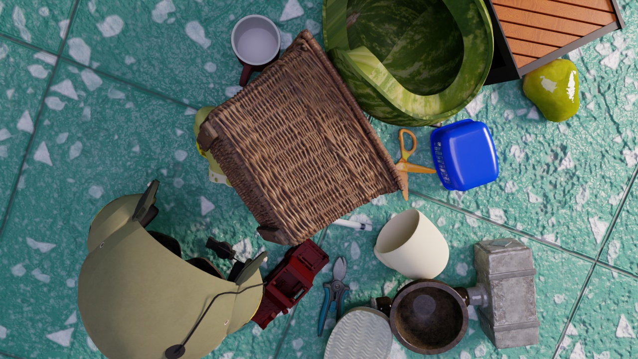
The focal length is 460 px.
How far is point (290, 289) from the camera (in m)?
0.739
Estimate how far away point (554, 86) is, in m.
0.755
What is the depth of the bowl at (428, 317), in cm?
74.0
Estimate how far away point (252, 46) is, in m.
0.673
